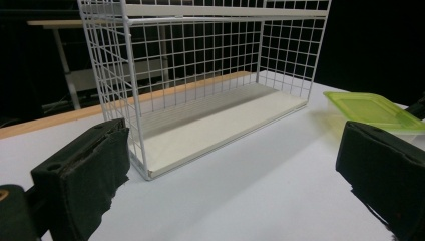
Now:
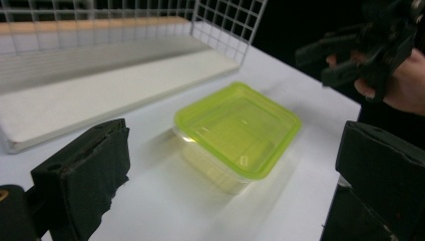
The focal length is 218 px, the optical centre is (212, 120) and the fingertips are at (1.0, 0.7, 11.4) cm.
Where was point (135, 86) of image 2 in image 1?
[222, 128]
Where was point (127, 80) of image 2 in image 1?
[215, 124]
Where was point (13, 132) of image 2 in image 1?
[149, 164]
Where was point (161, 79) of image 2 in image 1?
[241, 120]
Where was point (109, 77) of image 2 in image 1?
[201, 123]
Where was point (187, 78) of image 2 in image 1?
[262, 117]
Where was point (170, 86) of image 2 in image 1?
[249, 125]
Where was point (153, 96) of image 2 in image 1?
[237, 134]
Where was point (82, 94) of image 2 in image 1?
[185, 137]
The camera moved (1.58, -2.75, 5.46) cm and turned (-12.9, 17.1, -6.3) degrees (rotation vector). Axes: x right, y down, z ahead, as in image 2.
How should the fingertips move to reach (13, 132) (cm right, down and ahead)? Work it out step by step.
Same point in image 1: (149, 164)
Lens distortion: small
Corrected for the turn = (149, 164) rotated by (12.9, -17.1, 6.3) degrees = (69, 105)
Parallax in x = 69 - 13 = 56 px
Pixels from centre = 69 - 212 = -143 px
Depth = (focal length * move right - pixels from centre * move ahead) / parallax = (218 * 1.58 - (-143) * 5.46) / 56 = (344.44 - (-780.78)) / 56 = 1125.22 / 56 = 20.1 cm
Right of the camera: about -18.5 cm
Down from the camera: about 1.0 cm
From the fingertips = (right, down, depth) - fingertips = (-18.5, 1.0, 20.1) - (1.0, 0.7, 11.4) = (-19.5, 0.3, 8.7) cm
Between the fingers? no
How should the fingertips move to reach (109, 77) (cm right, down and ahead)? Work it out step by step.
Same point in image 1: (201, 123)
Lens distortion: small
Corrected for the turn = (201, 123) rotated by (12.9, -17.1, 6.3) degrees = (134, 66)
Parallax in x = 134 - 109 = 25 px
Pixels from centre = 134 - 212 = -78 px
Depth = (focal length * move right - pixels from centre * move ahead) / parallax = (218 * 1.58 - (-78) * 5.46) / 25 = (344.44 - (-425.88)) / 25 = 770.32 / 25 = 30.8 cm
Right of the camera = (x - centre x) * depth / focal length = (109 - 212) * 30.8 / 218 = -14.6 cm
Down from the camera = (y - centre y) * depth / focal length = (77 - 120) * 30.8 / 218 = -6.1 cm
From the fingertips = (right, down, depth) - fingertips = (-14.6, -6.1, 30.8) - (1.0, 0.7, 11.4) = (-15.6, -6.8, 19.4) cm
Between the fingers? no
